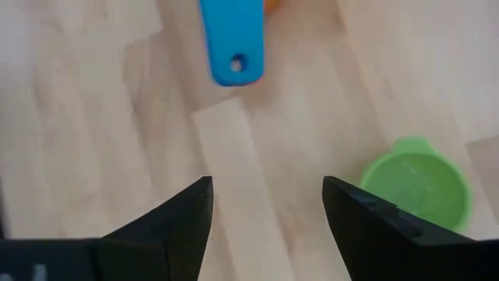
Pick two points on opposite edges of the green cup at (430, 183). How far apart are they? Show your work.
Physical span ~ 5.4 cm
Edges: (380, 157), (470, 204)
Apparent span = sqrt((470 - 380)**2 + (204 - 157)**2) = 102 px
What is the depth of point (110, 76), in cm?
21.8
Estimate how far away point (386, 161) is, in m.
0.149
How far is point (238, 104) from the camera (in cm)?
19.7
